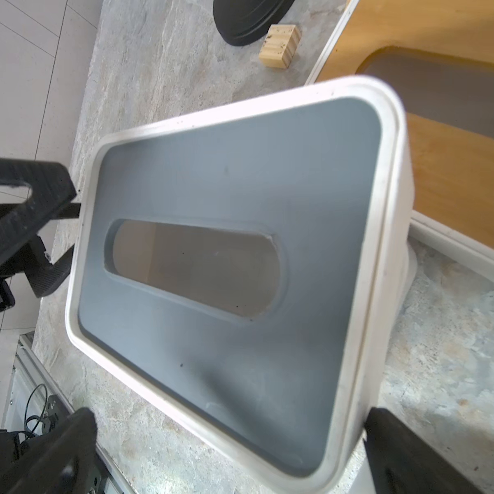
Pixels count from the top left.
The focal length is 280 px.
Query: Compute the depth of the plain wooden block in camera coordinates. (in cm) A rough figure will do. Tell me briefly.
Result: Maybe 27 cm.
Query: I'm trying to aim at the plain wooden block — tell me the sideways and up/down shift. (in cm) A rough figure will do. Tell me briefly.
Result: 5 cm to the right and 15 cm up.
